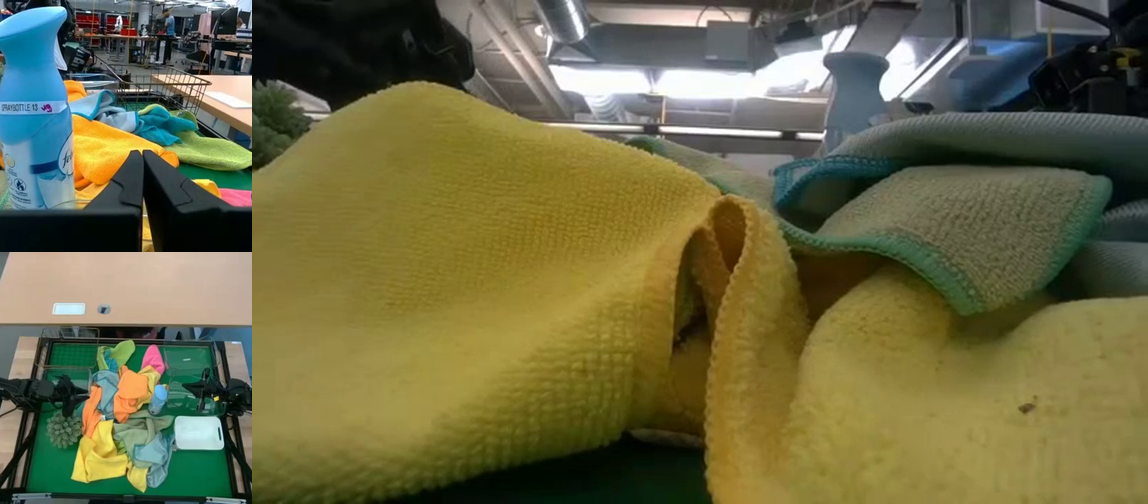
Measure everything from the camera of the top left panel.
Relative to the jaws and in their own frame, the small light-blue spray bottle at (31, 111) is 0.07 metres left, 0.01 metres up and 0.06 metres forward.
